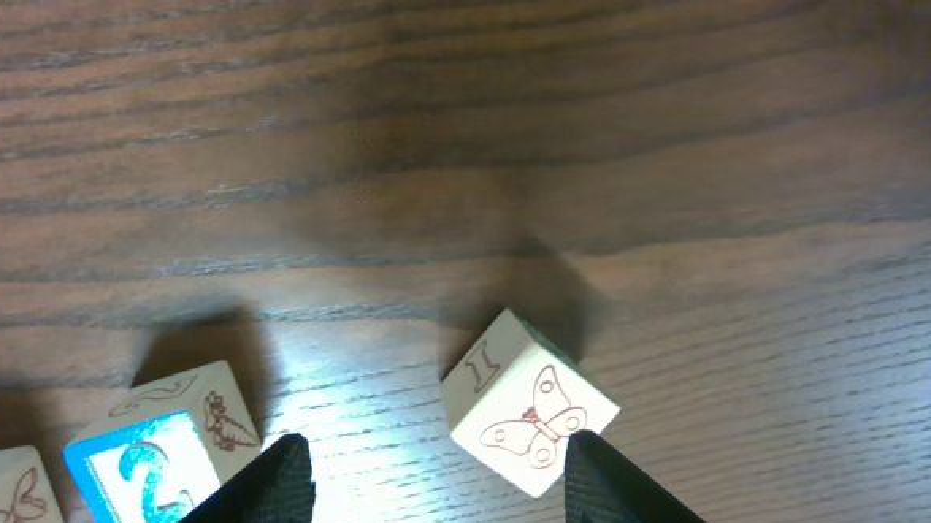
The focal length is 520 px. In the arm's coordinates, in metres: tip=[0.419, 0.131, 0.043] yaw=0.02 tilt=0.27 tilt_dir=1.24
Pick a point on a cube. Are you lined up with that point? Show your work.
Cube: at (522, 398)
Spot straight below the gripper: (414, 373)
Offset right in the image ≈ 0.023 m
Offset up in the image ≈ 0.005 m (measured parallel to the ground, though from here the point appears below the landing spot)
Image right, in the arm's axes = (cos(yaw), sin(yaw)) = (cos(0.02), sin(0.02)) = (1.000, 0.020)
Image up, in the arm's axes = (-sin(yaw), cos(yaw)) = (-0.020, 1.000)
Move = offset right · image right + offset up · image up = 0.023 · (1.000, 0.020) + 0.005 · (-0.020, 1.000) = (0.023, 0.005) m
New position = tip + move = (0.419, 0.131) + (0.023, 0.005) = (0.442, 0.136) m
Length of the move = √(0.023² + 0.005²) = 0.024 m
Lined up (within 0.02 m)? 0.024 ≥ 0.02, so no
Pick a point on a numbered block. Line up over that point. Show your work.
Numbered block: at (170, 442)
Spot straight below the gripper: (414, 373)
Offset right in the image ≈ -0.056 m
Offset up in the image ≈ -0.005 m
Image right, in the arm's axes = (cos(yaw), sin(yaw)) = (cos(0.02), sin(0.02)) = (1.000, 0.020)
Image up, in the arm's axes = (-sin(yaw), cos(yaw)) = (-0.020, 1.000)
Move = offset right · image right + offset up · image up = -0.056 · (1.000, 0.020) + (-0.005) · (-0.020, 1.000) = (-0.056, -0.006) m
New position = tip + move = (0.419, 0.131) + (-0.056, -0.006) = (0.363, 0.125) m
Length of the move = √((-0.056)² + (-0.006)²) = 0.056 m
Lined up before the move (within 0.02 m)? 0.056 ≥ 0.02, so no
